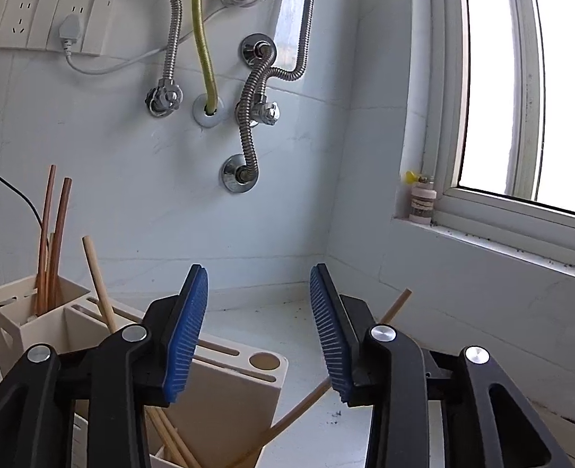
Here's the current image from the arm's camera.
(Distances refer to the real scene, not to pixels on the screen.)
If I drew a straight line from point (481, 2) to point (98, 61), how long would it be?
About 67.4 cm.
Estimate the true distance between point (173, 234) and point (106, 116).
About 20.9 cm.
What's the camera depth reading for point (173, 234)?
About 49.4 cm.
